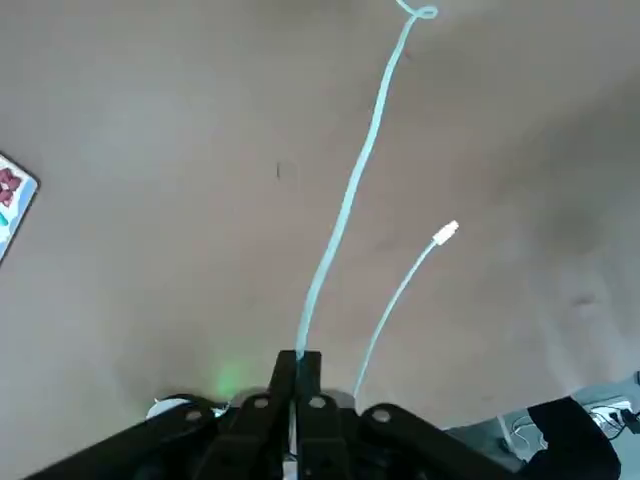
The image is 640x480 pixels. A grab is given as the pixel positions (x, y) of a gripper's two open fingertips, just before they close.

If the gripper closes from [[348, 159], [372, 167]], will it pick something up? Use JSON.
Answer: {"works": true}

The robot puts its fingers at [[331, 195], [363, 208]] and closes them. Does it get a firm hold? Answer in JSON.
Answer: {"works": true}

